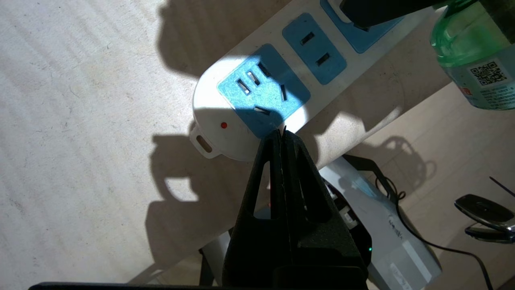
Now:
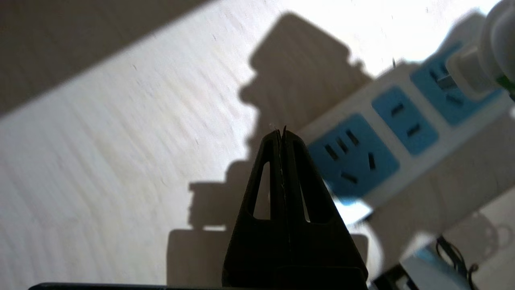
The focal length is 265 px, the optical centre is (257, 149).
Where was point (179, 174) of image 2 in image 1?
[90, 83]
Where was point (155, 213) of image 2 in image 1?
[66, 125]
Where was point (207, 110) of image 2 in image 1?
[117, 12]
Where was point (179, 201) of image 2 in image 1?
[94, 112]
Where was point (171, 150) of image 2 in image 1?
[78, 56]
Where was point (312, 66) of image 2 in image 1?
out of view
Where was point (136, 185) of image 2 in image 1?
[41, 95]
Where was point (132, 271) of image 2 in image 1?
[48, 184]
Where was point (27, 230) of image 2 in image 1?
out of view
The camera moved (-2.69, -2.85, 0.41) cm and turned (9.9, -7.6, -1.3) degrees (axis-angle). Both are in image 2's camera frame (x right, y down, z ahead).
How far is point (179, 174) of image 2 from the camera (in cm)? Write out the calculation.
In image 1: (90, 83)
Lens distortion: small
With the camera's turn undone = (90, 83) rotated by (-9.9, 7.6, 1.3) degrees = (140, 130)
Disparity in y = 130 - 174 = -44 px
Pixels from centre = 130 - 149 = -19 px
Depth = (focal length * move down - pixels from centre * move ahead) / disparity = (265 * (-2.85) - (-19) * 0.41) / (-44) = (-755.25 - (-7.79)) / (-44) = -747.46 / (-44) = 17.0 cm
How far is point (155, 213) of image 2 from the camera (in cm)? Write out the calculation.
In image 1: (66, 125)
Lens distortion: small
With the camera's turn undone = (66, 125) rotated by (-9.9, 7.6, 1.3) degrees = (115, 167)
Disparity in y = 167 - 213 = -46 px
Pixels from centre = 167 - 149 = 18 px
Depth = (focal length * move down - pixels from centre * move ahead) / disparity = (265 * (-2.85) - 18 * 0.41) / (-46) = (-755.25 - 7.38) / (-46) = -762.63 / (-46) = 16.6 cm
